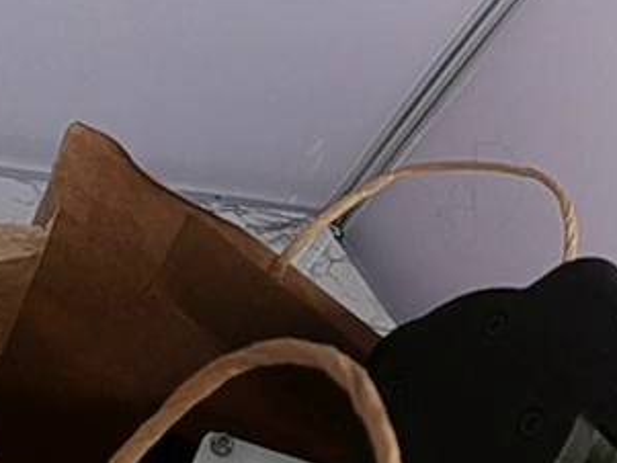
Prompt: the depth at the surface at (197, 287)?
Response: 232 mm

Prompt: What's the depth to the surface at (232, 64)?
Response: 765 mm

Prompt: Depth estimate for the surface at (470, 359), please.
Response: 138 mm

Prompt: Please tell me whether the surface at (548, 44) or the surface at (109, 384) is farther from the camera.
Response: The surface at (548, 44)

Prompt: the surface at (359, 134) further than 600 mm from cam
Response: Yes

